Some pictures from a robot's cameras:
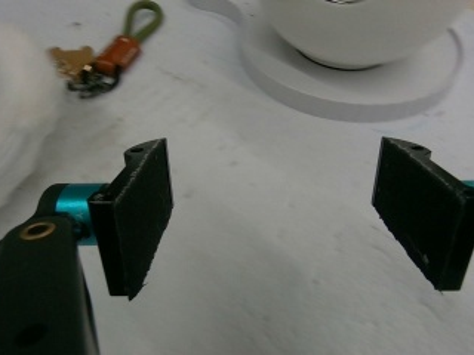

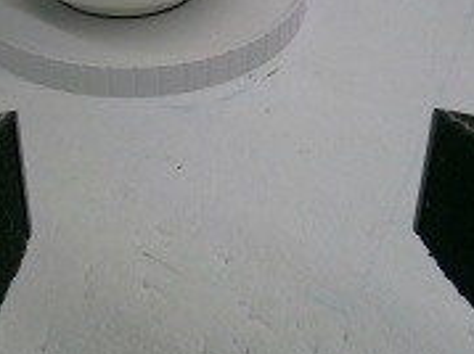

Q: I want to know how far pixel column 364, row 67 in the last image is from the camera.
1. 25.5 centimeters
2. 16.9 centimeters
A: 1
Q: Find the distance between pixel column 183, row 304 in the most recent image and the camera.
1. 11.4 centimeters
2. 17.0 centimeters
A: 2
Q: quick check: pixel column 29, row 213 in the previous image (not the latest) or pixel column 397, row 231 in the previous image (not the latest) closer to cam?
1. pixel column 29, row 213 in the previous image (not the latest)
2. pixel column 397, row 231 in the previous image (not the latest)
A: 2
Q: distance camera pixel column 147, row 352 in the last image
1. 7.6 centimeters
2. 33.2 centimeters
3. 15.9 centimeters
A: 3
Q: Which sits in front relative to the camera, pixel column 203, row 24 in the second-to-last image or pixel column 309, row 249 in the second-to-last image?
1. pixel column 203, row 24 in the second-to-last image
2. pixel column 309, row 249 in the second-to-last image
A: 2
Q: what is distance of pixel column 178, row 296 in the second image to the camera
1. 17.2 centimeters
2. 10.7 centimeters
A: 1
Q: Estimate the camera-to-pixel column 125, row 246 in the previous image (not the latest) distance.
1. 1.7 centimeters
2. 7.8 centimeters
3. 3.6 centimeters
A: 2
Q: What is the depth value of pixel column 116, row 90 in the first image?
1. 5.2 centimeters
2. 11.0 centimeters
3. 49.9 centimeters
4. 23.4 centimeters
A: 4
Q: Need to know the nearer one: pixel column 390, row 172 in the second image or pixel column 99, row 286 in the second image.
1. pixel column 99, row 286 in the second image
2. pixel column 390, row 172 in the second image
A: 1
